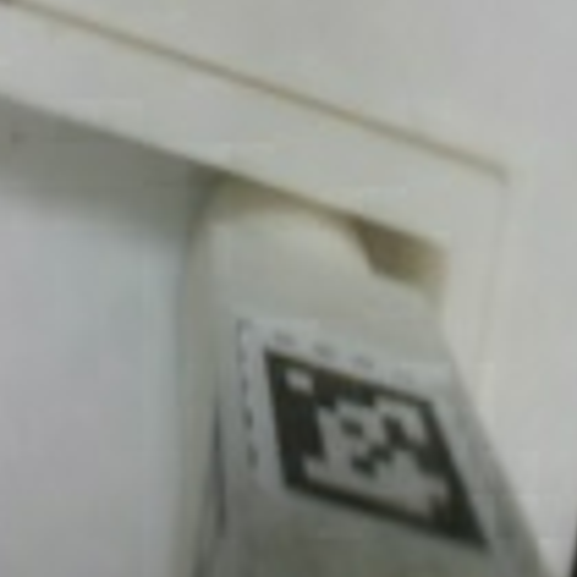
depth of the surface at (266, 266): 11.5 centimeters
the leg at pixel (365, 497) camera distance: 8.1 centimeters
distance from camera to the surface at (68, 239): 14.2 centimeters
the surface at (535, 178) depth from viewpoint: 12.3 centimeters
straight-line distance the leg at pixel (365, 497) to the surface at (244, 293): 3.0 centimeters
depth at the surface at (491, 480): 9.1 centimeters
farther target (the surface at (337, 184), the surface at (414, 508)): the surface at (337, 184)
